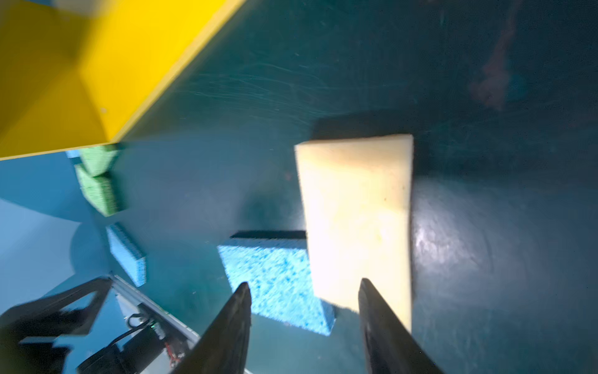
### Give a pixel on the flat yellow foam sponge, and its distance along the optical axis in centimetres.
(x=356, y=210), 13 centimeters

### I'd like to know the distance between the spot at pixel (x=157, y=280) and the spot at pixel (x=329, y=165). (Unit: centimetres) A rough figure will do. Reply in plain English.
47 centimeters

